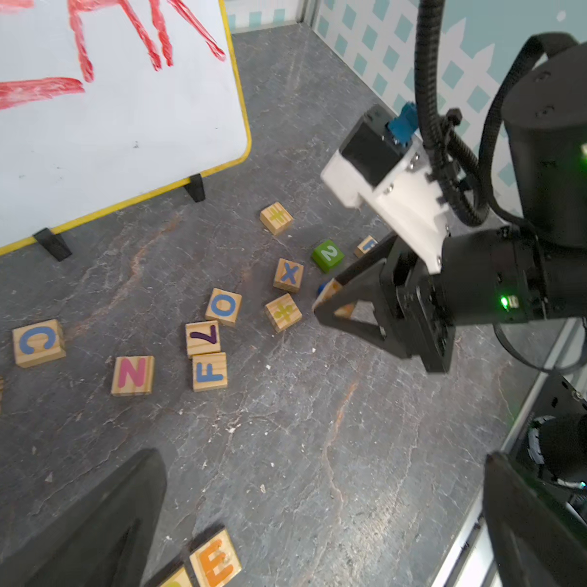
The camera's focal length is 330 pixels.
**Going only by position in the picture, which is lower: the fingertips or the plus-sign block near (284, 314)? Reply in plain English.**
In the picture, the fingertips appear lower than the plus-sign block near (284, 314).

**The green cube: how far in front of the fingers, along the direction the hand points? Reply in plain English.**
31.7 cm or so.

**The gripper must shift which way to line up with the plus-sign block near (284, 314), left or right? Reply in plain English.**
Confirmed: left.

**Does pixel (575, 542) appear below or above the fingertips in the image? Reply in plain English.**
In the image, pixel (575, 542) is below the fingertips.

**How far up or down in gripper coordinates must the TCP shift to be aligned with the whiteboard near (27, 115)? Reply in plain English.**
The gripper's vertical error to the whiteboard near (27, 115), expressed in its own frame, is 8.3 cm up.

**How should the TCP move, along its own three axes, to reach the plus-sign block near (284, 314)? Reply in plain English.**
You'd move 3.8 cm left, 10.1 cm down and 24.3 cm forward.

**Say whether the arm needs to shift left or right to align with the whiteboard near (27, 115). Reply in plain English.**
Looks like left.

